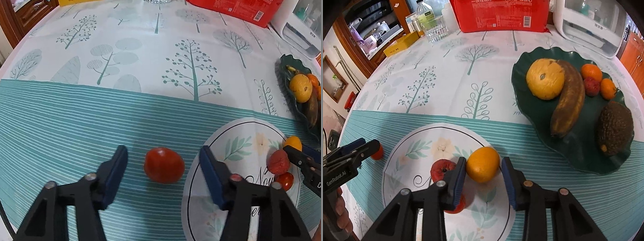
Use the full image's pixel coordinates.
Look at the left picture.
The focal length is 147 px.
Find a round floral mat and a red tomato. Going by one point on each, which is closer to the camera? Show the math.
Round floral mat: at (253, 141), depth: about 16.2 cm
Red tomato: at (164, 165), depth: about 11.7 cm
Compare the depths: 11.7 < 16.2
Closer: red tomato
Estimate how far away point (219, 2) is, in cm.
30.0
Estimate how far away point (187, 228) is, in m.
0.11
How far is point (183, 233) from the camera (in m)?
0.11
